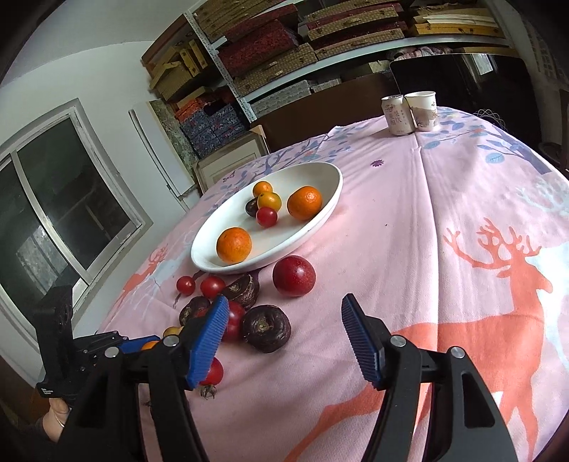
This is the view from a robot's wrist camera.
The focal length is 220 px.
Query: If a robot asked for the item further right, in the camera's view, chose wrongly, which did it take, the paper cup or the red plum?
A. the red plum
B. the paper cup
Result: A
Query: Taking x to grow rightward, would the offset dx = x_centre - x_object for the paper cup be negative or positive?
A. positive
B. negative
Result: B
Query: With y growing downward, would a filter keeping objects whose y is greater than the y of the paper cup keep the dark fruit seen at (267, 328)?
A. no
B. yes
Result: B
